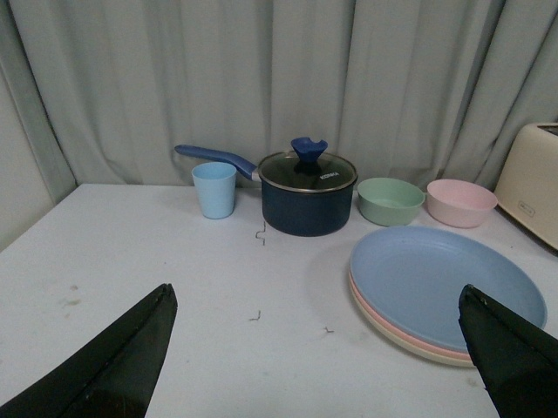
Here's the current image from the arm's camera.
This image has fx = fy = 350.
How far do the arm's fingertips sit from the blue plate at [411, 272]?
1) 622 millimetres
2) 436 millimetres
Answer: 2) 436 millimetres
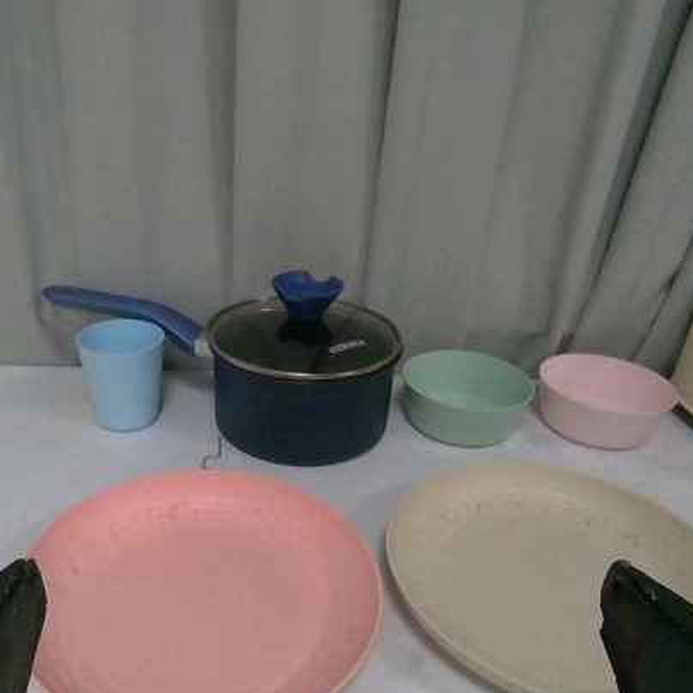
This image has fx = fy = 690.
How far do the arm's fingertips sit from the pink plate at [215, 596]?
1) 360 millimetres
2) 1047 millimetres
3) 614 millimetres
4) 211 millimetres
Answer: 1) 360 millimetres
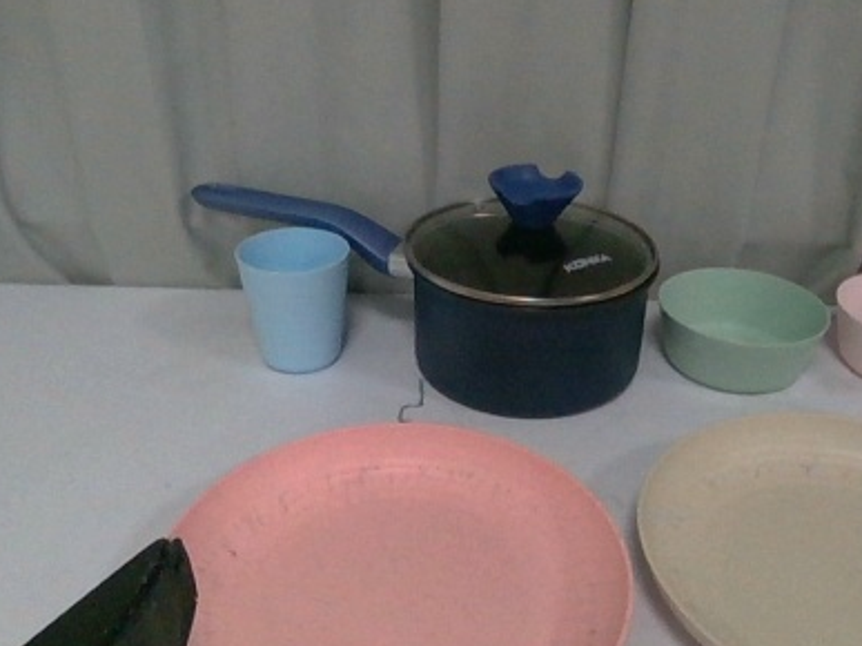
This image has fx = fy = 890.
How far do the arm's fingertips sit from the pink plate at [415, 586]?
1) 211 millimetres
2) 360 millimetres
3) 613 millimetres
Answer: 2) 360 millimetres
